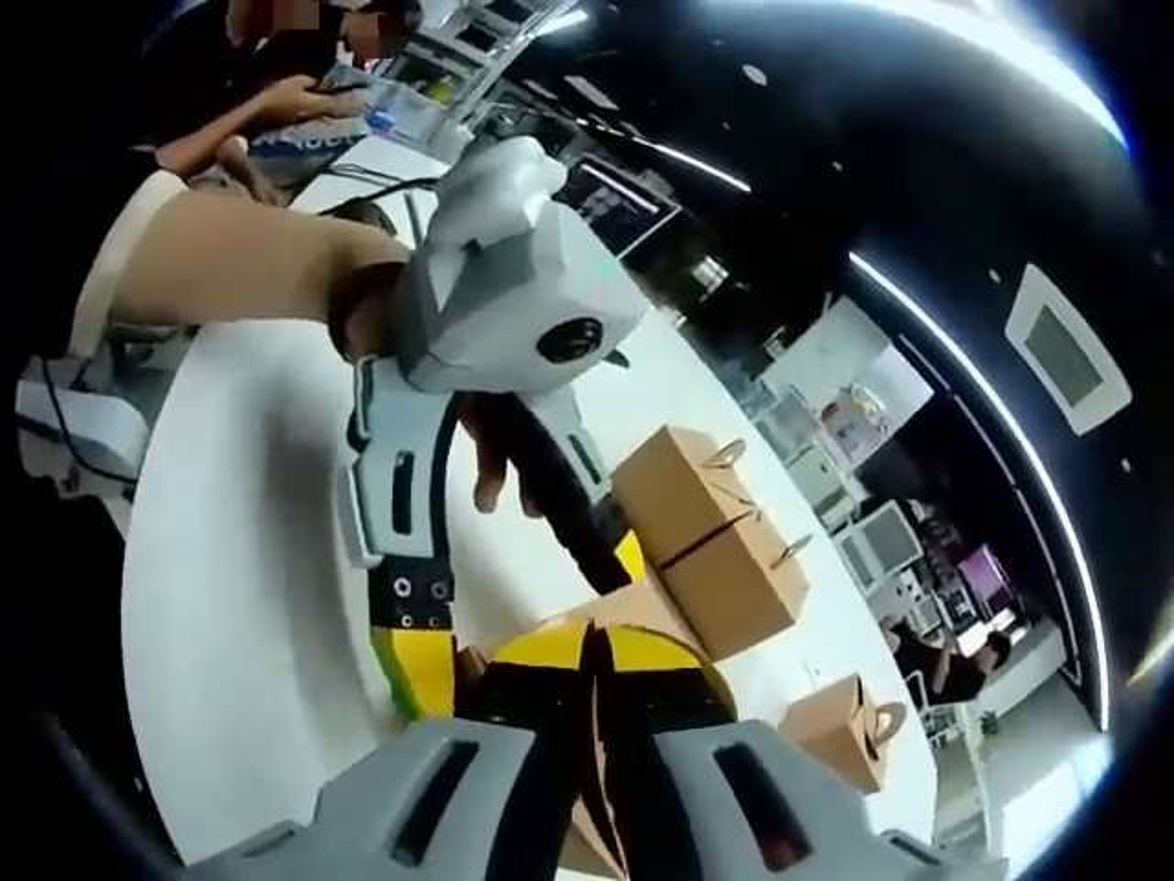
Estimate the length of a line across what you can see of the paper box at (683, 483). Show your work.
Physical size ≈ 9.4 cm
Edge pixels: (652, 436), (714, 529)
Size in pixels = √((714 - 652)² + (529 - 436)²) = 112 px
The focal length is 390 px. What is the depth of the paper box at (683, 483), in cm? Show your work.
Depth = focal length · physical size / size in pixels = 390 · 9.4 / 112 = 32.7 cm
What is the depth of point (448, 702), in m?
0.092
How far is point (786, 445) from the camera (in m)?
3.040
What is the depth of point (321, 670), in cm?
11.4
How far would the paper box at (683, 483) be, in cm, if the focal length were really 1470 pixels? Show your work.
Depth = focal length · physical size / size in pixels = 1470 · 9.4 / 112 = 123.4 cm
